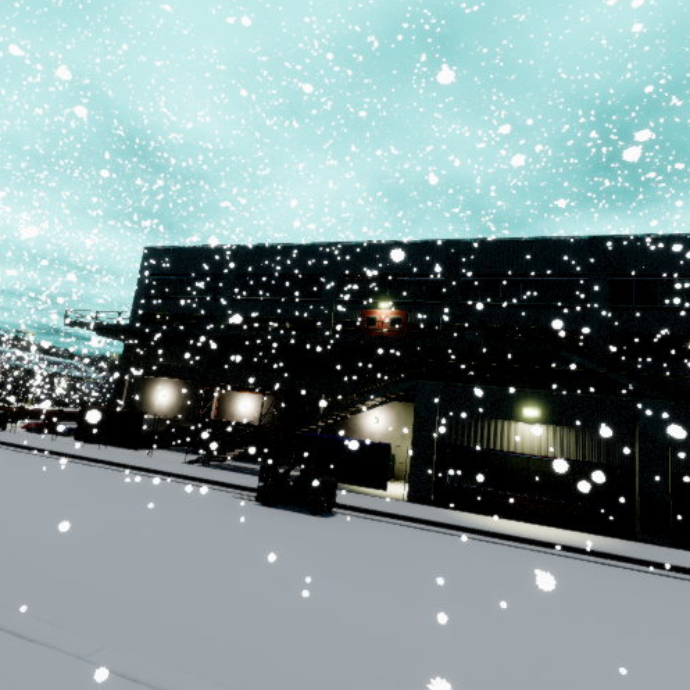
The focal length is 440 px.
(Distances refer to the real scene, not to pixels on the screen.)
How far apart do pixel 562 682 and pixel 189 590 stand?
18.6 feet

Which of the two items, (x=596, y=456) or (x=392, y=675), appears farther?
(x=596, y=456)

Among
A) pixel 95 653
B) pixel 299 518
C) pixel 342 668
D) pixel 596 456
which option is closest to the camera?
pixel 95 653

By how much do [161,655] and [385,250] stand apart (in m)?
26.7

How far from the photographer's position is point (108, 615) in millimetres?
6220

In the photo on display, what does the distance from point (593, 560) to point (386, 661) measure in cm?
978

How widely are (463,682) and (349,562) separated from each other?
453 cm

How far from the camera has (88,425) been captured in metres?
23.1

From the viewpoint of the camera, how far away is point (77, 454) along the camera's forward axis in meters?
19.6

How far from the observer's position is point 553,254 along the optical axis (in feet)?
87.0

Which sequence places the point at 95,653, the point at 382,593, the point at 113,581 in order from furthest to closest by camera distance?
the point at 382,593 > the point at 113,581 > the point at 95,653

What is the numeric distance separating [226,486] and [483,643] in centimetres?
1225

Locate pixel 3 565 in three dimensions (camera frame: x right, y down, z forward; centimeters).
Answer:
(-582, 375, 743)

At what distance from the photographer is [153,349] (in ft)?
110

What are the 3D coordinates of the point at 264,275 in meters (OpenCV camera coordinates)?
(-5.90, -5.08, 31.91)

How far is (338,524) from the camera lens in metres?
13.8

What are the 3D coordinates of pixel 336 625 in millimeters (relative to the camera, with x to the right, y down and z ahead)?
(-143, 4291, 6912)

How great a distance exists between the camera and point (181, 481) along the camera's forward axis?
17403 mm

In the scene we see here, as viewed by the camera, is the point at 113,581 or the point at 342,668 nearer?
the point at 342,668

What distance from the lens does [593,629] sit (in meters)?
8.13

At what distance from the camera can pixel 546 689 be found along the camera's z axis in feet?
19.4

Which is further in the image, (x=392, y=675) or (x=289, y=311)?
(x=289, y=311)

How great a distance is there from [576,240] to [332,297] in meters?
15.1
